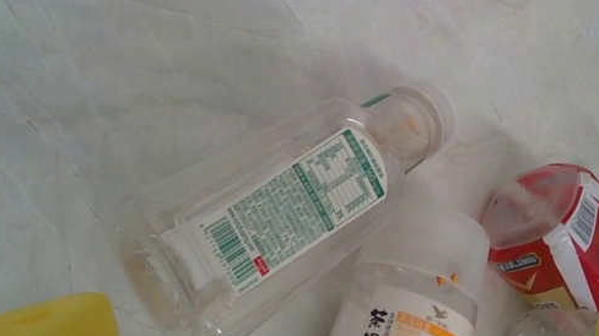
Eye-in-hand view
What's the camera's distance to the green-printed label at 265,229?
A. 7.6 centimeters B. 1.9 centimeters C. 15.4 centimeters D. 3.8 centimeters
C
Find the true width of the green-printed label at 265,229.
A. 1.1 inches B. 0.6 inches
A
